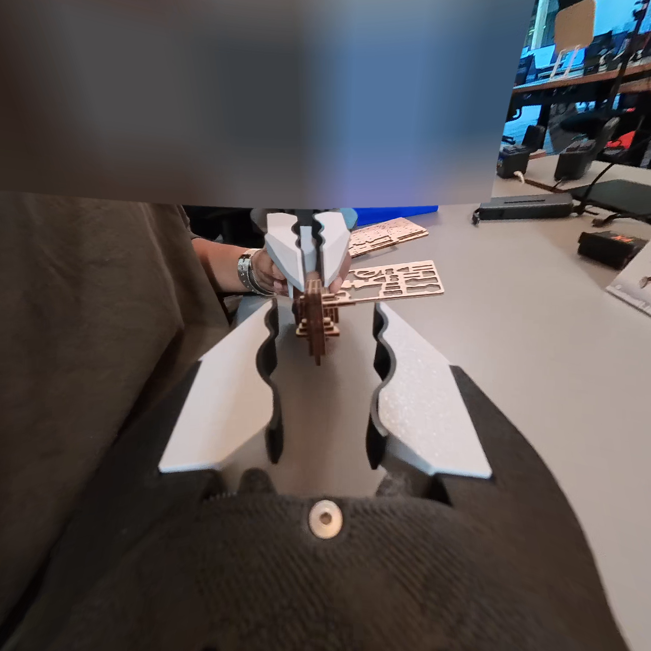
1. Quick one: depth of the spot at x=95, y=462?
A: 9 inches B: 6 inches
B: 6 inches
2. When you look at this picture and think about how far things are from the camera, which would you say is nearer, the spot at x=569, y=100 or the spot at x=644, y=604?
A: the spot at x=569, y=100 B: the spot at x=644, y=604
B: the spot at x=644, y=604
3. From the camera's point of view, is the spot at x=82, y=387 more than 2.9 inches away?
A: No B: Yes
B: Yes
4. How far into the scene is the spot at x=132, y=340, counting from the camera?
A: 4 inches B: 2 inches C: 8 inches D: 14 inches
C: 8 inches
5. Estimate the distance between the camera and the spot at x=368, y=312.
A: 4 inches B: 7 inches C: 14 inches
C: 14 inches
6. What is the true 3D distance from the spot at x=334, y=360 to the spot at x=132, y=340?
A: 4 inches B: 2 inches C: 7 inches
C: 7 inches
